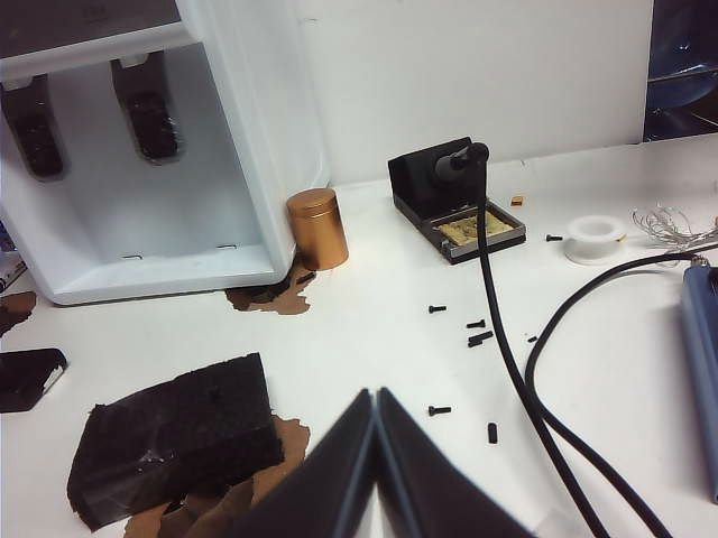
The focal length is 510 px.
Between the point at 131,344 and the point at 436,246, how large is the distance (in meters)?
0.272

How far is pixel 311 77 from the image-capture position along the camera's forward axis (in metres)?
0.597

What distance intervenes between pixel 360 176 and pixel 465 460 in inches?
17.74

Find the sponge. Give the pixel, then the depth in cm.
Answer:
(174,448), 25.7 cm

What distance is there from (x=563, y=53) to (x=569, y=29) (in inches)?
0.93

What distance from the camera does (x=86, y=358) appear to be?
42.0cm

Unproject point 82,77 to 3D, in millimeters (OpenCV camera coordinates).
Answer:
(-224, -150, 405)

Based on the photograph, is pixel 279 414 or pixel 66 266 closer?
pixel 279 414

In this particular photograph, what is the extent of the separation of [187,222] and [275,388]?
215mm

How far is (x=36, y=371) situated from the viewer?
392 mm

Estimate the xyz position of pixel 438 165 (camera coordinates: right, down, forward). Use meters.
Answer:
(0.067, -0.094, 0.468)

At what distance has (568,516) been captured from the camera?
23.2cm

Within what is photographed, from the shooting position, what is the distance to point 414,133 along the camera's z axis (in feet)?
2.044

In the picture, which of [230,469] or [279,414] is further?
[279,414]

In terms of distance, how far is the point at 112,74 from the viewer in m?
0.387

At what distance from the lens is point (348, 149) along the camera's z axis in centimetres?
64.1

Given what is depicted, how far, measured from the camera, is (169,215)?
1.580 ft

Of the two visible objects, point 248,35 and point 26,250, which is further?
point 26,250
